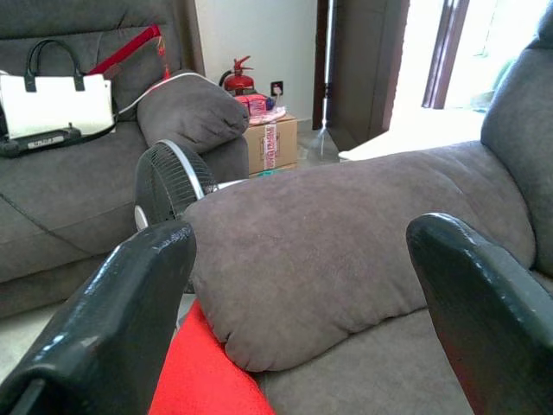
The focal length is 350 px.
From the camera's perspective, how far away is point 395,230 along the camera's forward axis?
492 millimetres

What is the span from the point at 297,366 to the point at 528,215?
1.500 ft

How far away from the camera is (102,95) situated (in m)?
1.086

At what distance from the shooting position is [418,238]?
0.317ft

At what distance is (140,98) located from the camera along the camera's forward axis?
1.208 m

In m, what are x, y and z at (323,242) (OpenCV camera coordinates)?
(0.064, 0.053, 0.458)

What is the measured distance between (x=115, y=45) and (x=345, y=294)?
1.186m

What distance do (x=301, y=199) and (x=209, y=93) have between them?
1.952 ft

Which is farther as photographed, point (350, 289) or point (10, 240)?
point (10, 240)

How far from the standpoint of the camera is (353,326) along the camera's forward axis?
449 millimetres

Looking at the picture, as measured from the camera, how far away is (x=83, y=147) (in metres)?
0.976

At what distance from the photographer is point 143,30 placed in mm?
1227

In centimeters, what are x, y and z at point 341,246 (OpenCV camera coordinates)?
(8.8, 5.9, 46.0)

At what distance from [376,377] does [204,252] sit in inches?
10.25

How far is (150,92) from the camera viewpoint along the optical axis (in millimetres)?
1189

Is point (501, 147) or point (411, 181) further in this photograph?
point (501, 147)

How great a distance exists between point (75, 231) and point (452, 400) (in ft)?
2.824

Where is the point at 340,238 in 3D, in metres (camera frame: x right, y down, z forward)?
(0.088, 0.048, 0.465)

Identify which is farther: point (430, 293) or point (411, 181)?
point (411, 181)

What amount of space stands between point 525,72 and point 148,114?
93.0cm

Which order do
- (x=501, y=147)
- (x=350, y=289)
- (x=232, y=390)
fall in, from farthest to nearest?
(x=501, y=147)
(x=350, y=289)
(x=232, y=390)

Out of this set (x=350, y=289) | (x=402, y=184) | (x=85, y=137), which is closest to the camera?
(x=350, y=289)

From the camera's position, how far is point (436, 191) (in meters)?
0.554
